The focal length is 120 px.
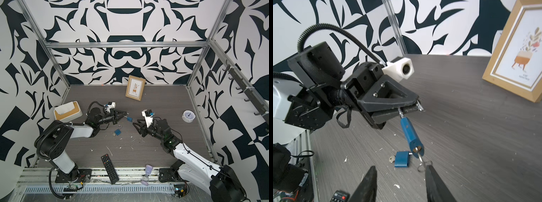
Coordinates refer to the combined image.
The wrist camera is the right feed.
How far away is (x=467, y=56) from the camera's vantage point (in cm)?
53.7

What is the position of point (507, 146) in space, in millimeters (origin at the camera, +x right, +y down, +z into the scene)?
(205, 87, 254)

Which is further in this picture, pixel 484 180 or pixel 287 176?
pixel 287 176

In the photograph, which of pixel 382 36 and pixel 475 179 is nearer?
pixel 475 179

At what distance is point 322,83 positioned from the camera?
0.644 feet

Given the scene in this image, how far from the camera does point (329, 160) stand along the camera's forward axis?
39.6 centimetres

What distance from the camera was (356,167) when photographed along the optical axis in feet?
1.117

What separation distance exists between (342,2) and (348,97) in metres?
0.635

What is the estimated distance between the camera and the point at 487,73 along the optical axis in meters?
0.383

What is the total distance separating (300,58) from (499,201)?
1.257ft

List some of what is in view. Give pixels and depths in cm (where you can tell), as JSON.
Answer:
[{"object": "table", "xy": [497, 143], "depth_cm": 26.4}, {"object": "key ring", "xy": [423, 164]}, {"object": "blue padlock", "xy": [409, 131], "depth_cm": 12.7}]

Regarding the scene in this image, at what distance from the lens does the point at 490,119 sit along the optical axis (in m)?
0.306

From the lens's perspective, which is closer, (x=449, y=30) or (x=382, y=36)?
(x=449, y=30)

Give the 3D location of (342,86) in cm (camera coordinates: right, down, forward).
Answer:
(-9.4, -1.9, 16.6)

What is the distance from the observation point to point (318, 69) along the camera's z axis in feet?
0.609

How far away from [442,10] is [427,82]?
0.314 m

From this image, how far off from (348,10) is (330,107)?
1.922 ft

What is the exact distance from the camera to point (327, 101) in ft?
0.759
